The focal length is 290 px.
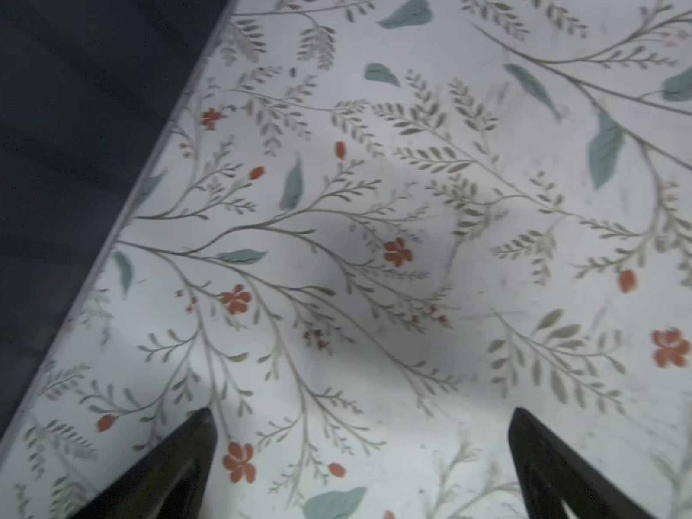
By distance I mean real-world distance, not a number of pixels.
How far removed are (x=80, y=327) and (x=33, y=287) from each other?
0.146 ft

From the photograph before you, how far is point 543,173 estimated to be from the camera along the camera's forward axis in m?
0.144

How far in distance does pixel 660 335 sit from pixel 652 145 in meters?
0.087

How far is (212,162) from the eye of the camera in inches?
7.12

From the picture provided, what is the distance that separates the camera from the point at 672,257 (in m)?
0.128

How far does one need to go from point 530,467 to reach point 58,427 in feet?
0.766

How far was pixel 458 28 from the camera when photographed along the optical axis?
0.541ft

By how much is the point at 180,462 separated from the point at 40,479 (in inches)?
6.35

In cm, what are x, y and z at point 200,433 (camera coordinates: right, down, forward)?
(-4.3, 4.9, 9.0)

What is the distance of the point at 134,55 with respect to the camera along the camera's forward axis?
201 millimetres

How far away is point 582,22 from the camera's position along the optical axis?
0.152 meters

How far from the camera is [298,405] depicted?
0.490 feet

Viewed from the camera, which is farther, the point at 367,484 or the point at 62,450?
the point at 62,450

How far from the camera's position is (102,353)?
17.4cm

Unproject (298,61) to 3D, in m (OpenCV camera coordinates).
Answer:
(-0.028, -0.114, 0.181)

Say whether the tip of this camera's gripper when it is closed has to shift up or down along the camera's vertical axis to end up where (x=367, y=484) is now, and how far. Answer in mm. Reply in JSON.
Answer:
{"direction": "down", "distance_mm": 50}

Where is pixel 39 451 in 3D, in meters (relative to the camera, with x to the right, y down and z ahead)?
(-0.169, 0.099, 0.170)

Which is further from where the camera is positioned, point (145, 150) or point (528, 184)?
point (145, 150)

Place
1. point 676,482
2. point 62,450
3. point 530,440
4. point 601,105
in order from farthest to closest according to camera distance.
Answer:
point 62,450 > point 601,105 > point 676,482 > point 530,440

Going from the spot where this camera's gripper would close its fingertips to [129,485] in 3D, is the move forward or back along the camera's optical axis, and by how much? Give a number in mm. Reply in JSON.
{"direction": "back", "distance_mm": 27}

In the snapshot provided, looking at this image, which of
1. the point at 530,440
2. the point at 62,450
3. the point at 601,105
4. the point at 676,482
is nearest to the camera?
the point at 530,440

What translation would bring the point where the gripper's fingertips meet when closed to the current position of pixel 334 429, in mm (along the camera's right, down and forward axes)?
(-11, 28, 49)

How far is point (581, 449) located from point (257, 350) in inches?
6.23

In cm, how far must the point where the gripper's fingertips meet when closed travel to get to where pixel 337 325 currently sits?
6.0

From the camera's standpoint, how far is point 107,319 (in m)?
0.177

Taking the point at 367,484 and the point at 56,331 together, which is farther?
the point at 56,331

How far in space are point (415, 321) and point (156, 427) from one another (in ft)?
0.484
